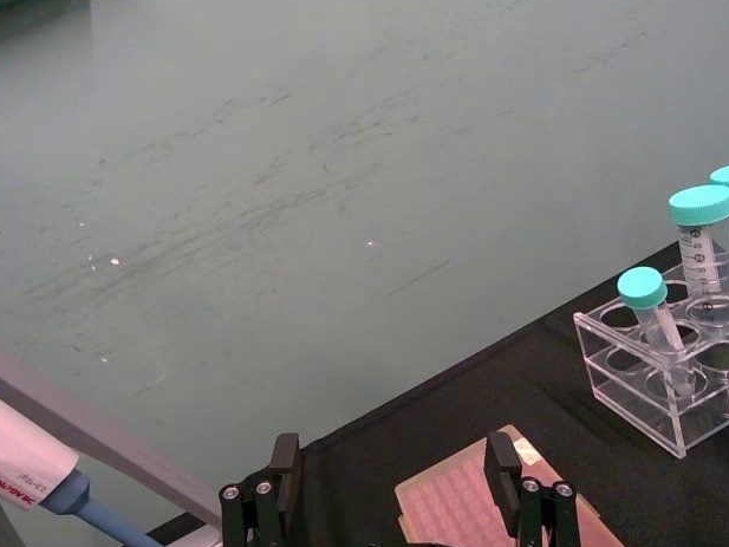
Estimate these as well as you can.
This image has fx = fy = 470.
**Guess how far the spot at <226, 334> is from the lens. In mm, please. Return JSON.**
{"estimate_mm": 648}

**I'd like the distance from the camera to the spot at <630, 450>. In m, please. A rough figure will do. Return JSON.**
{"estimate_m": 0.35}

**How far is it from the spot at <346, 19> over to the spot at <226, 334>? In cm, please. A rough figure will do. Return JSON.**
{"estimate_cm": 45}

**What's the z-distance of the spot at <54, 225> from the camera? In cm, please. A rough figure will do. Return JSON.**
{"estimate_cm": 57}

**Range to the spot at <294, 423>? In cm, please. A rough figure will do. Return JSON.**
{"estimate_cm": 70}

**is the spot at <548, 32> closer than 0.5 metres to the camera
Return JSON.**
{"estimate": false}

